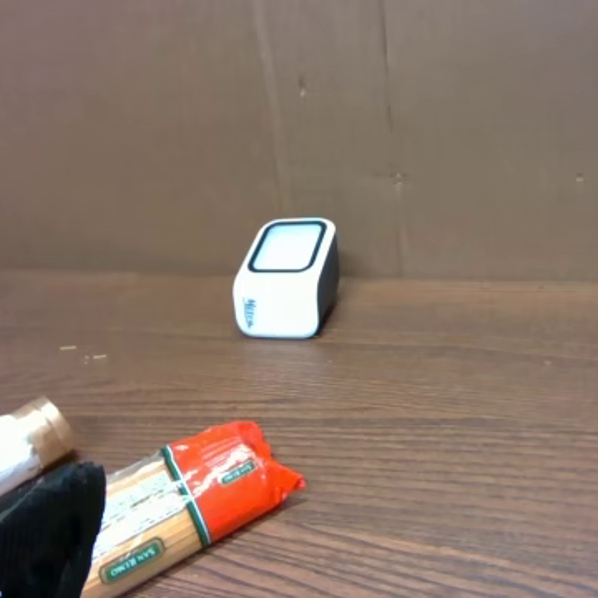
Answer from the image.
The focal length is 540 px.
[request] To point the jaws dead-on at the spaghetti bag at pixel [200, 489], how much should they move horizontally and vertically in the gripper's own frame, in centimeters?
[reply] left 9.5 centimeters; down 16.4 centimeters
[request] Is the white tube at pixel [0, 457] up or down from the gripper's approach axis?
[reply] down
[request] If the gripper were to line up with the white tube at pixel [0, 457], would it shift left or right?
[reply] left
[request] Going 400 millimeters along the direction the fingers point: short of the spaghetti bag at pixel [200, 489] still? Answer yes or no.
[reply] no
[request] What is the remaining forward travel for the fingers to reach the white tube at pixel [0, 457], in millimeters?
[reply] approximately 209 millimeters
